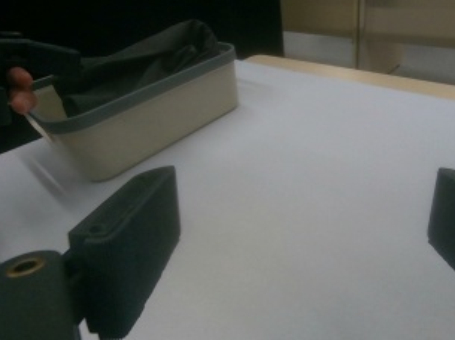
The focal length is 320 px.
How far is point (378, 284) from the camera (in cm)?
24.0
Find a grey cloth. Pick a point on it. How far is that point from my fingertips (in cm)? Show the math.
Where the fingertips would meet: at (299, 186), depth ≈ 11.2 cm
Grey cloth: at (115, 75), depth ≈ 39.8 cm
Forward = object depth − fingertip depth = 39.8 − 11.2 = 28.6 cm
Right of the fingertips ≈ -20.4 cm
Down from the fingertips ≈ -11.6 cm
Distance = √(forward² + right² + down²) = √(28.6² + (-20.4)² + (-11.6)²) = 37.0 cm
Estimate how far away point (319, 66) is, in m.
0.67
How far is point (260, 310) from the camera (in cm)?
23.3
